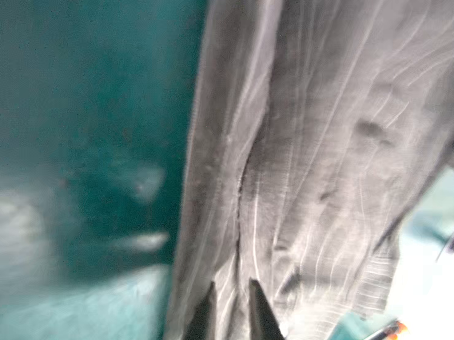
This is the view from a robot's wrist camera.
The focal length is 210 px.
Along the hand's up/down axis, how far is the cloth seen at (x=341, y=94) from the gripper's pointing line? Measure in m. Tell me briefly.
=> About 0.079 meters up.
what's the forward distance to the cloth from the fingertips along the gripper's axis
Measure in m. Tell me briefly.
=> 0.032 meters.
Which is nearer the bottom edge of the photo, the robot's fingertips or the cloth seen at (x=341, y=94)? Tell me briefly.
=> The robot's fingertips are closer to the bottom edge than the cloth seen at (x=341, y=94).
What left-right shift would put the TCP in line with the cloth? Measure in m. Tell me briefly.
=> 0.047 meters to the right, approximately.
